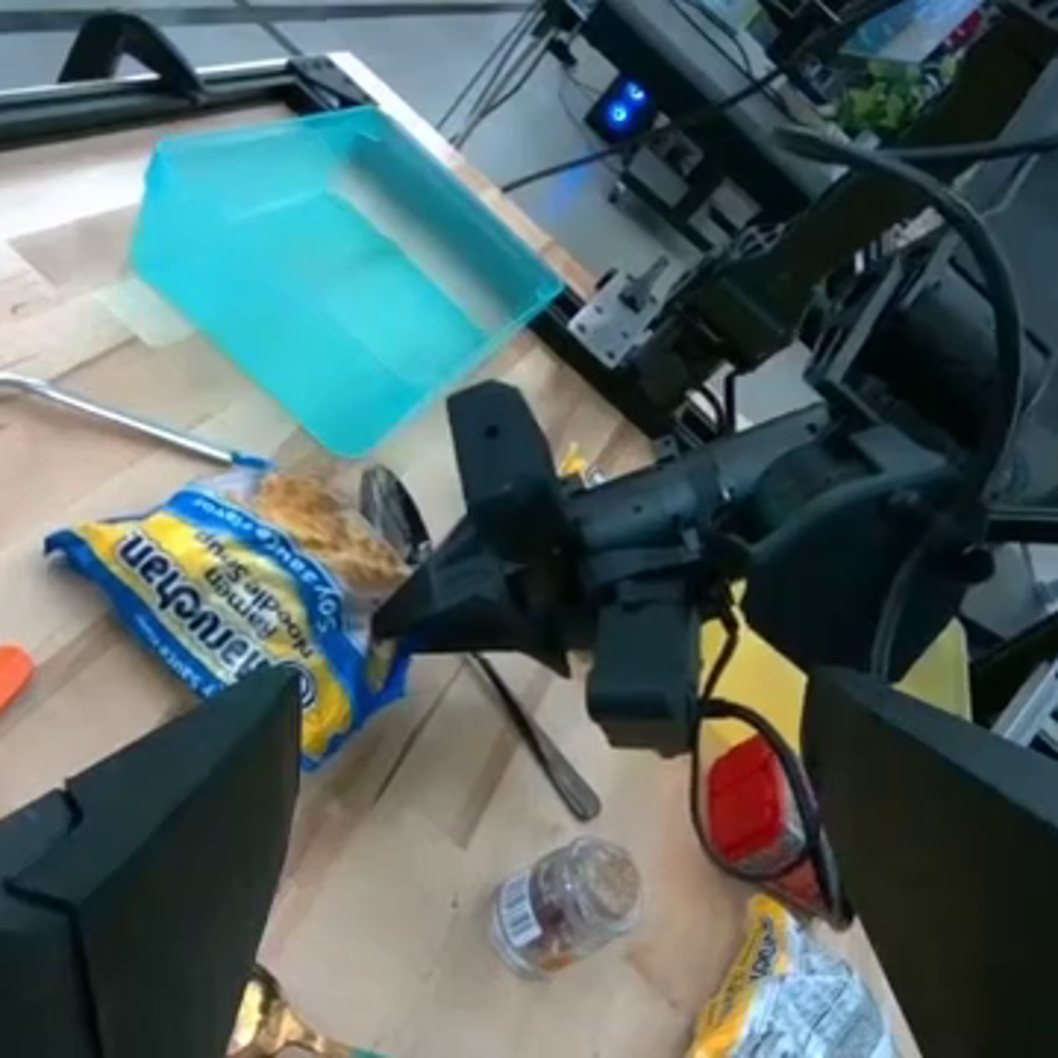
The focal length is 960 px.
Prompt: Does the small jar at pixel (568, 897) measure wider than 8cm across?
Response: no

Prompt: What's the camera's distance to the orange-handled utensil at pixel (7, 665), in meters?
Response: 0.330m or so.

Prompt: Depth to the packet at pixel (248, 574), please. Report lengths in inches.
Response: Roughly 14.9in from the viewpoint.

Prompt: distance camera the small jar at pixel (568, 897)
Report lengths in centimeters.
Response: That's 36.1cm.

